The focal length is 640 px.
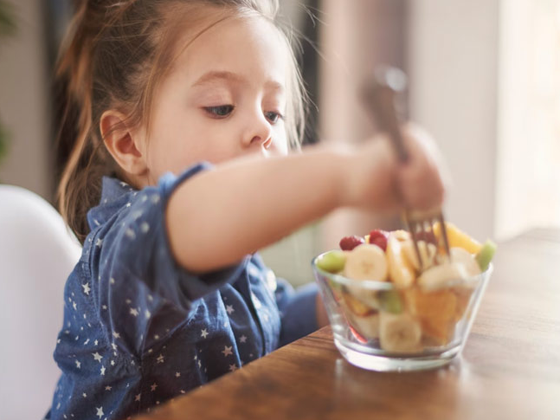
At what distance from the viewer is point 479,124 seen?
2444mm

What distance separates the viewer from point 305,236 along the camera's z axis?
3.15m

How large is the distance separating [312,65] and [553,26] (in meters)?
1.01

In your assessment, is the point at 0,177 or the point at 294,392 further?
the point at 0,177

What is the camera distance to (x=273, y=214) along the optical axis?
51 cm

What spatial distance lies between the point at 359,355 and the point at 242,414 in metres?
0.13

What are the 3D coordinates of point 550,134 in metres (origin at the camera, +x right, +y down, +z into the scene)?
(1.05, -0.29, 2.50)

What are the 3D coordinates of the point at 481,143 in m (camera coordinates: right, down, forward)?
(0.77, -0.25, 2.45)

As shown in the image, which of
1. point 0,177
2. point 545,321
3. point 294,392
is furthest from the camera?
point 0,177

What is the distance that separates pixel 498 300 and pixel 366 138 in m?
2.12

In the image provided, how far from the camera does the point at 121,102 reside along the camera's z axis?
3.07ft

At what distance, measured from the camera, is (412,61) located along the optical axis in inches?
103

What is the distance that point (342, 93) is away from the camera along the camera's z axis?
2.79 m

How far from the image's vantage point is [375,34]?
2.70 metres

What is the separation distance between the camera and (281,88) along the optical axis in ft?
2.82

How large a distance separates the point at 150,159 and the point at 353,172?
471 mm

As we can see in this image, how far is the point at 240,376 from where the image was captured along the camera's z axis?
0.53 meters

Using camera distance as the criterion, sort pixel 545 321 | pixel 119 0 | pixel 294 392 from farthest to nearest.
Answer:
pixel 119 0
pixel 545 321
pixel 294 392

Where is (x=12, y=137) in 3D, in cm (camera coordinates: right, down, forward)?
(-174, -47, 423)

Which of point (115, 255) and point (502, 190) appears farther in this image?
point (502, 190)

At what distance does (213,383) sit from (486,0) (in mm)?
2213

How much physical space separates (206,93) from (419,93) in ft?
6.35

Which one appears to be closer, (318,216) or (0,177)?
(318,216)
